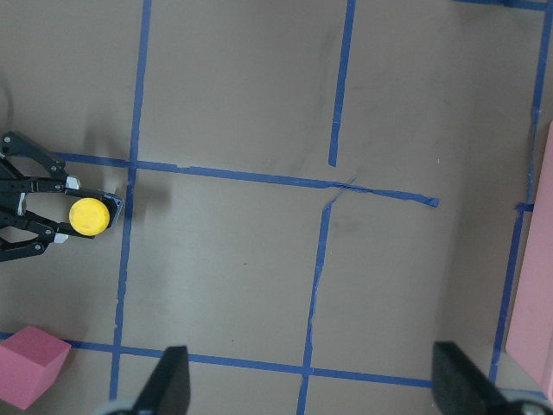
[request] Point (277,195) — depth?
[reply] It's roughly 49.4 centimeters from the lens.
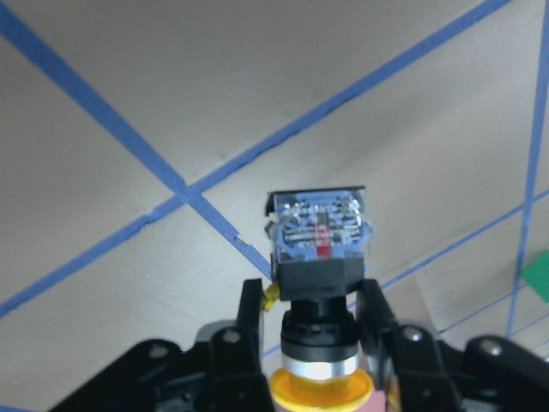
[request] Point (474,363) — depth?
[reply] It's roughly 10.2 centimeters from the lens.
